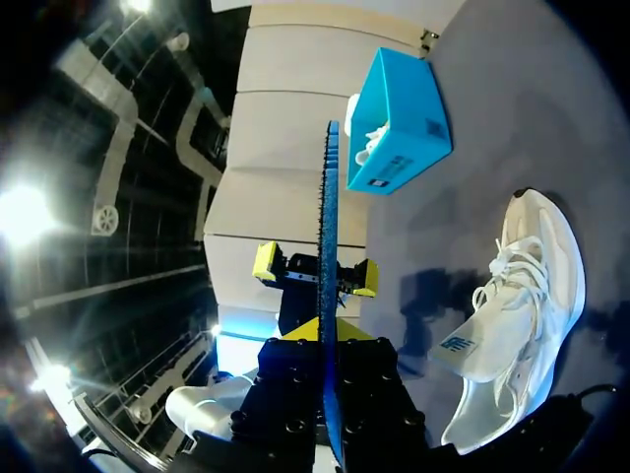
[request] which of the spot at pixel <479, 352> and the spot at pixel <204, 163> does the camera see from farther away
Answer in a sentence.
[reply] That would be the spot at pixel <204, 163>.
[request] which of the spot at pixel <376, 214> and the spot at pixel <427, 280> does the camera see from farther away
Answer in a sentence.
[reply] That would be the spot at pixel <376, 214>.
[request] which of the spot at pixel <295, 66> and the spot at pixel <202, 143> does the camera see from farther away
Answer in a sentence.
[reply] That would be the spot at pixel <202, 143>.
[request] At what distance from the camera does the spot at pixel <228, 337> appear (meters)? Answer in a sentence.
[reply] The camera is 1.67 meters from the spot at pixel <228, 337>.
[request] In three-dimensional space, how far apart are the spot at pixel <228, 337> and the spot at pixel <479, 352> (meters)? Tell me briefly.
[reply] About 2.07 meters.
